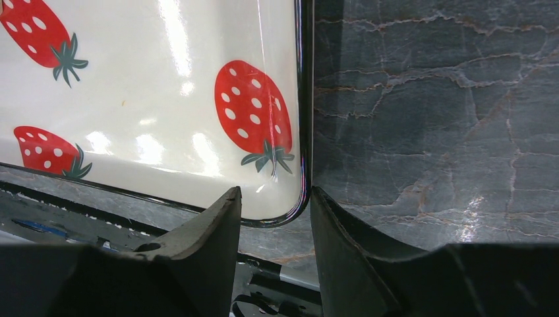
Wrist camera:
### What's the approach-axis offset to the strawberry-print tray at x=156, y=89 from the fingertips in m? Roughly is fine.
0.04 m

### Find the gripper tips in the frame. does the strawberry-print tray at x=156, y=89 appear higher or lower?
higher

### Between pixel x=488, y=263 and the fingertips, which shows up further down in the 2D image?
pixel x=488, y=263

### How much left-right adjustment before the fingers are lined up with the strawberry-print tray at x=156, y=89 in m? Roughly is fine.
left by 0.06 m

